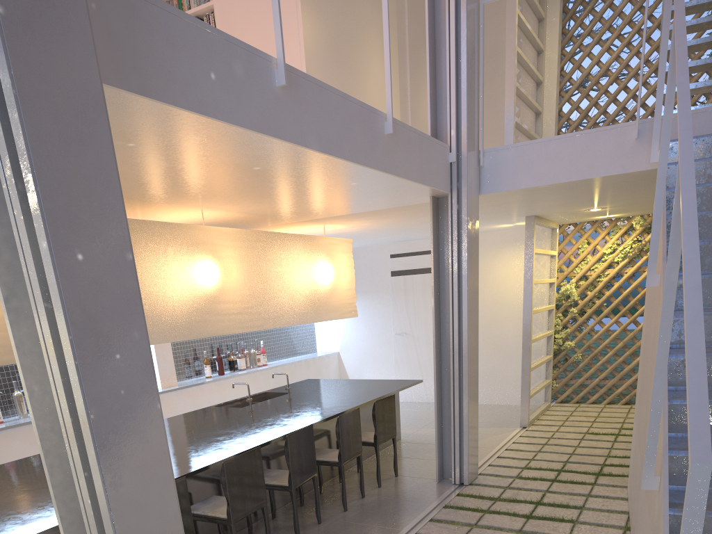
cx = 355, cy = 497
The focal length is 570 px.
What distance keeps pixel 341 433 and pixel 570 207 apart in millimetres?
1865

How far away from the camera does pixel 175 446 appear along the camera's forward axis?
86.0 inches

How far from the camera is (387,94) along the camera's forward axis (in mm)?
1737

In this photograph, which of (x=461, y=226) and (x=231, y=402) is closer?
(x=461, y=226)

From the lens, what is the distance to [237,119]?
1.22 m

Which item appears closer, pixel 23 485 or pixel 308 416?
pixel 23 485

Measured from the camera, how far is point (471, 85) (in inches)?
85.5

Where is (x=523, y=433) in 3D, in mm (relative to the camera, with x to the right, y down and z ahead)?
(1027, -390, 3512)

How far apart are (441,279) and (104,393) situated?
1.90 metres

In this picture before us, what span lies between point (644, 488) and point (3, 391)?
2809 millimetres

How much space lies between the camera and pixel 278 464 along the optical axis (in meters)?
2.50

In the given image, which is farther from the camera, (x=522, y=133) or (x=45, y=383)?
(x=522, y=133)

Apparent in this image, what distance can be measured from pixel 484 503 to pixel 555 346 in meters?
2.24

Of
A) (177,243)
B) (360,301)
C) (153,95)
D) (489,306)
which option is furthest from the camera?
(360,301)

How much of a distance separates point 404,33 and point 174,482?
345 cm

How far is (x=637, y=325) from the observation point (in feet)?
13.0

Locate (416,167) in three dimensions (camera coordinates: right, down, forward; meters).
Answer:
(0.21, -1.15, 1.99)

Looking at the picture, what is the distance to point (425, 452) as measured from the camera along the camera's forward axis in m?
3.26

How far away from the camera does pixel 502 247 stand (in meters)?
4.04

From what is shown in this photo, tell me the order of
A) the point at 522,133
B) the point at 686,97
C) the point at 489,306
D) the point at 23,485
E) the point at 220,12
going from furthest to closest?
the point at 489,306, the point at 522,133, the point at 220,12, the point at 23,485, the point at 686,97

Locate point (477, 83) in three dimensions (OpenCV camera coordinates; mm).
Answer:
(471, -1606, 2219)

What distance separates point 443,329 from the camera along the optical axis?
2543 millimetres

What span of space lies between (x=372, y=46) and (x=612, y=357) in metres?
4.66
